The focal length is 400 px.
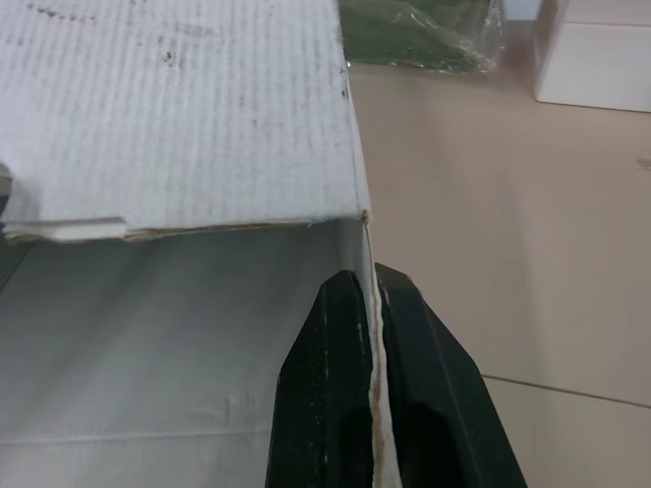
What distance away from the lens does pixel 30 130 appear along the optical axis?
0.066 meters

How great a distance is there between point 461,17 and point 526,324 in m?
0.227

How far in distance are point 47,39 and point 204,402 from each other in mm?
102

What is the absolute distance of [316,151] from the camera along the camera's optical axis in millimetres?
65

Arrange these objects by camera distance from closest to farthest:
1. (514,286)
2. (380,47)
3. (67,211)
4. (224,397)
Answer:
1. (67,211)
2. (224,397)
3. (514,286)
4. (380,47)

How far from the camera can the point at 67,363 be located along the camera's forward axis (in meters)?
0.141

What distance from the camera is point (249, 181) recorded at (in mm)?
63

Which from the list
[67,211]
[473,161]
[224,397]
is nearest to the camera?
[67,211]

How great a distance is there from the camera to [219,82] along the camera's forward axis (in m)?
0.070

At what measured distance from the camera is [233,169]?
0.207ft

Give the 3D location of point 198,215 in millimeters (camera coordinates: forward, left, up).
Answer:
(61, 19, 5)

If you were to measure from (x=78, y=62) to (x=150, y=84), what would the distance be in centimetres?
1.5

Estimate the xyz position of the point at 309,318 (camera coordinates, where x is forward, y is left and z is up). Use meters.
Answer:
(0.071, 0.003, -0.013)

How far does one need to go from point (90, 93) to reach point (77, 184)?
0.018 m

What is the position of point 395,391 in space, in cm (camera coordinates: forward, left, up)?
(6.1, -1.1, -2.2)

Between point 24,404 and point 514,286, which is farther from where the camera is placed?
point 514,286

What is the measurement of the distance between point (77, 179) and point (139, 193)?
11 millimetres

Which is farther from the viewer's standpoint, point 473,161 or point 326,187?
point 473,161

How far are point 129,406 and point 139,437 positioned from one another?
0.46 inches

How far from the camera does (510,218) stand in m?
0.193

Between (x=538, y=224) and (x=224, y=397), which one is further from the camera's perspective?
(x=538, y=224)

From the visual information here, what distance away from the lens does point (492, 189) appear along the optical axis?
0.209m

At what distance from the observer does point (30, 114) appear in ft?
0.221
